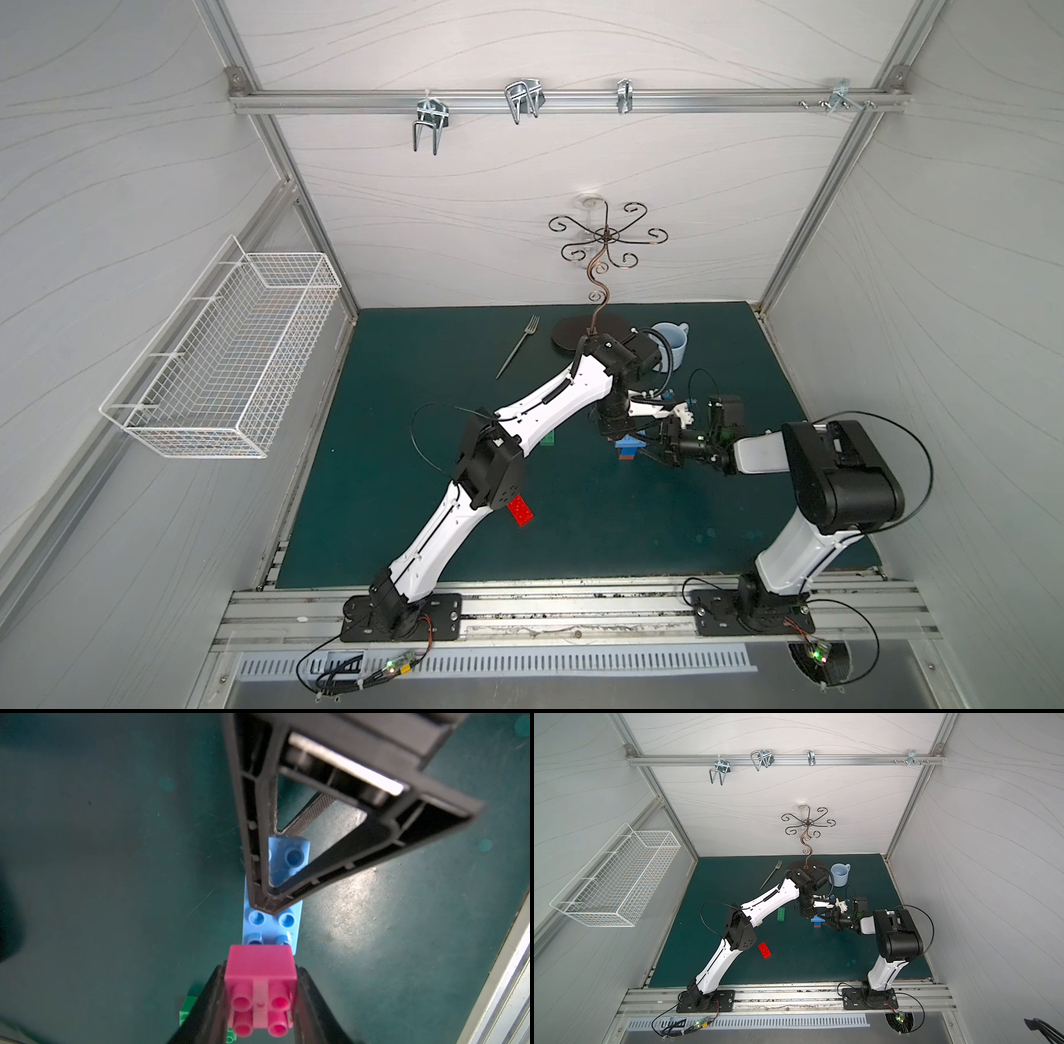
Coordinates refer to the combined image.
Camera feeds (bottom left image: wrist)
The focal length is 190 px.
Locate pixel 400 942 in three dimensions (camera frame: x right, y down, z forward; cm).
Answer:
(14.2, 6.5, 19.1)

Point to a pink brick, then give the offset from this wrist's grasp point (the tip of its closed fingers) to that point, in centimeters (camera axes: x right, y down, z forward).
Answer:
[261, 988], offset (-0.1, -0.3, -1.4)

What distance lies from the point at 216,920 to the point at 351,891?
0.13 metres

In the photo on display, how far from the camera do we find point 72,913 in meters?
0.18

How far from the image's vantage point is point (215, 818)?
15.8 centimetres

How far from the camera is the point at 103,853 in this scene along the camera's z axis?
0.548 feet

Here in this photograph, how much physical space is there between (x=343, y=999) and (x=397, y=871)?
146mm

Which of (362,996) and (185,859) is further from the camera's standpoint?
(362,996)

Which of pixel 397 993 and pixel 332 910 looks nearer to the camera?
pixel 332 910

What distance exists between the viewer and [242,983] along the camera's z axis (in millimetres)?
81

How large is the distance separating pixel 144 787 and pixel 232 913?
126mm

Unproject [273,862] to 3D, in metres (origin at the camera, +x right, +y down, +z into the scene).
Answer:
(0.006, -0.006, 0.103)

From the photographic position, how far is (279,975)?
0.08 metres

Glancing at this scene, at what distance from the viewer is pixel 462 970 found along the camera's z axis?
0.20 meters

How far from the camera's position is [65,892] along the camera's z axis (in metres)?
0.18

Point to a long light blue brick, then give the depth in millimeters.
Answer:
(271, 924), 110 millimeters

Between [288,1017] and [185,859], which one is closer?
[288,1017]

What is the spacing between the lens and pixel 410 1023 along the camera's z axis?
0.22 meters
